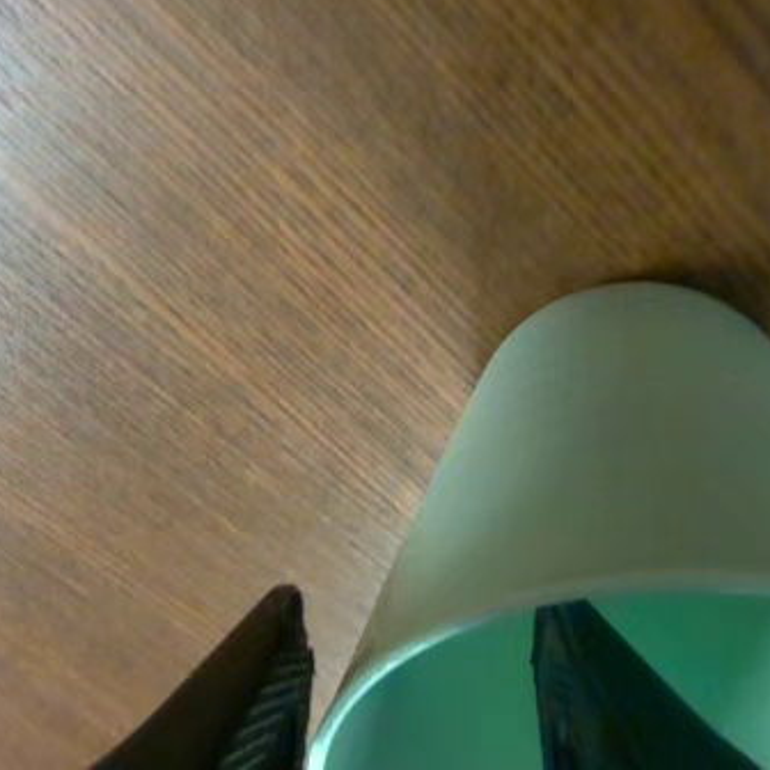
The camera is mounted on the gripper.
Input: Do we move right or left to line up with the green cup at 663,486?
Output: Right
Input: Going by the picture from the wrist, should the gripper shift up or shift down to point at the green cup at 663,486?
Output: Up
